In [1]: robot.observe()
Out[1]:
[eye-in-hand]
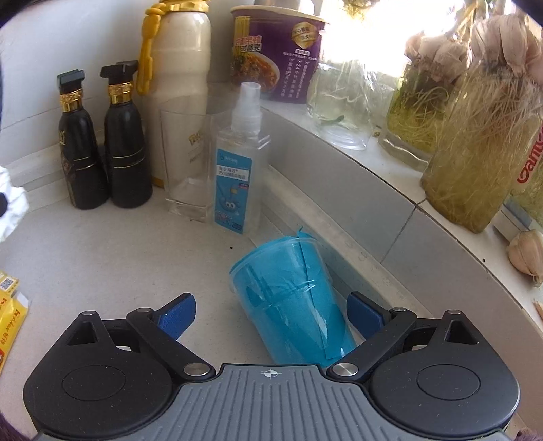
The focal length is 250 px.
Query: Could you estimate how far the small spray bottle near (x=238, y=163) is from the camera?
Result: 0.190 metres
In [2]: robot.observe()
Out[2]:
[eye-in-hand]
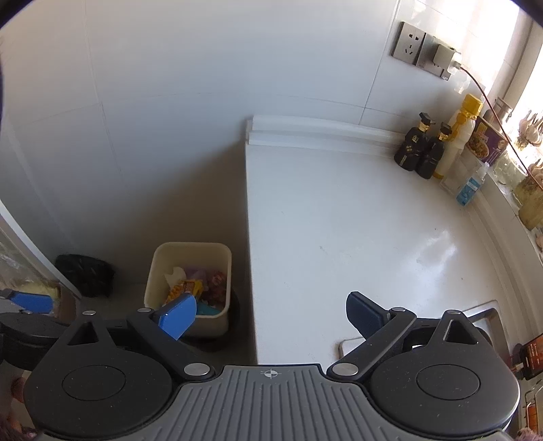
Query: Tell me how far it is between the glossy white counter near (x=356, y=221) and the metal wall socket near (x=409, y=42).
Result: 0.402 metres
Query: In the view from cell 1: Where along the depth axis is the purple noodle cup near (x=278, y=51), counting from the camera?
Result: 0.201 metres
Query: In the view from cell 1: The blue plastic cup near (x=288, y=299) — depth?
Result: 0.139 metres
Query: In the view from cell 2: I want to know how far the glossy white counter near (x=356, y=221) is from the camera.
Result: 0.435 metres
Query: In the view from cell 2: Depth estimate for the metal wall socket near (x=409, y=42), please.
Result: 0.345 metres
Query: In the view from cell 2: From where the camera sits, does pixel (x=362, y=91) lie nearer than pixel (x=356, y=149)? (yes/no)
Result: yes
